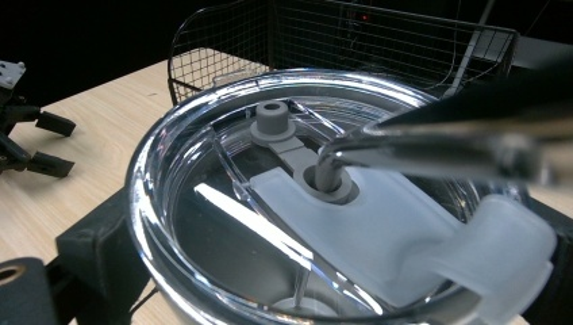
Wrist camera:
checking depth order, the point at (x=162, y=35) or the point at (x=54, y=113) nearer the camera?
the point at (x=54, y=113)

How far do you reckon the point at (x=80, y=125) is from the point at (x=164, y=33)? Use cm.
approximately 119 cm

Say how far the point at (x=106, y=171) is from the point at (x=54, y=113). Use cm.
approximately 20 cm

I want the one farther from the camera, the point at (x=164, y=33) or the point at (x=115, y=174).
the point at (x=164, y=33)

